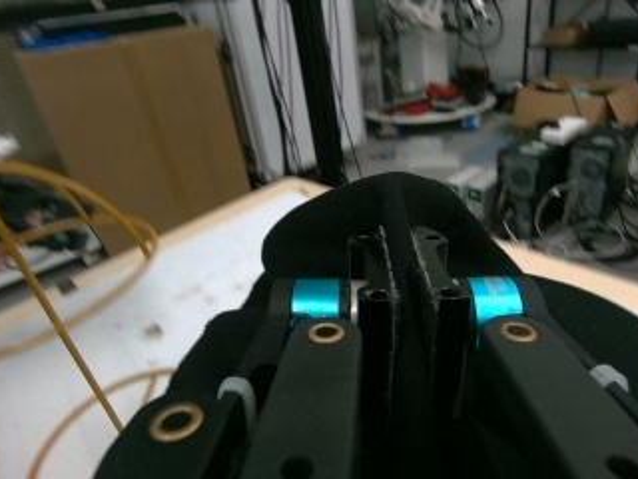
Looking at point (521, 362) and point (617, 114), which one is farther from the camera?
point (617, 114)

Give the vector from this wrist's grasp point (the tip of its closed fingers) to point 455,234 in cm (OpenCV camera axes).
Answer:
(3.2, -0.8, 4.0)

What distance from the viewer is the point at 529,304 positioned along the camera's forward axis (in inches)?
3.14

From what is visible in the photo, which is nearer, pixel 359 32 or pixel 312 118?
pixel 312 118

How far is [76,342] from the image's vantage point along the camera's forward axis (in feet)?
1.713

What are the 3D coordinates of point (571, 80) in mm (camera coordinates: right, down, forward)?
(1494, -940, 2454)

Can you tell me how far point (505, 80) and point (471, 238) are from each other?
318.4 centimetres

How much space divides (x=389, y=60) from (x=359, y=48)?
0.803 feet

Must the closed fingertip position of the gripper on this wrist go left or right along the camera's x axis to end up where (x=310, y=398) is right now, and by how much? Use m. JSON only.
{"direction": "left", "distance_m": 0.018}

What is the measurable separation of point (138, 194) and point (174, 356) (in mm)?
1633

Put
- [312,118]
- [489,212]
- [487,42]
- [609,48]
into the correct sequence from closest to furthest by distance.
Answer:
[312,118] → [489,212] → [609,48] → [487,42]

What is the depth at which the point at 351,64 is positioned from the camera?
8.587 feet

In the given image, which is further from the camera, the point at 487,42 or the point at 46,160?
the point at 487,42

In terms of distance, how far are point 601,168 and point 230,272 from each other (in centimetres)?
146.6

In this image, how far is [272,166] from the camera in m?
2.313

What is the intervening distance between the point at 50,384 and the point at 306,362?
508 mm

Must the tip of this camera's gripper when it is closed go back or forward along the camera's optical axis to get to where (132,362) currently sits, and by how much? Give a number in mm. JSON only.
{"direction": "forward", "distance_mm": 362}

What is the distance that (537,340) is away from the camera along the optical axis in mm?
65

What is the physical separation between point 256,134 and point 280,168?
222 millimetres

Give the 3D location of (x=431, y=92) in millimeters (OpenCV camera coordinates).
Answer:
(742, -962, 2796)

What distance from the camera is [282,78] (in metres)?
1.602

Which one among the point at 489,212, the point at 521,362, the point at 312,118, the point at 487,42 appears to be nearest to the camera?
the point at 521,362

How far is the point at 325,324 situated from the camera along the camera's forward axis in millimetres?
72

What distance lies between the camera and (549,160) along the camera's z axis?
1503 mm

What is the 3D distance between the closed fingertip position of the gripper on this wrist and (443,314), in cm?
3.6

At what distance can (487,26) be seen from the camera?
109.76 inches

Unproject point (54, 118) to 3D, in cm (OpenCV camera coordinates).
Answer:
(-99.0, -45.4, 169.0)
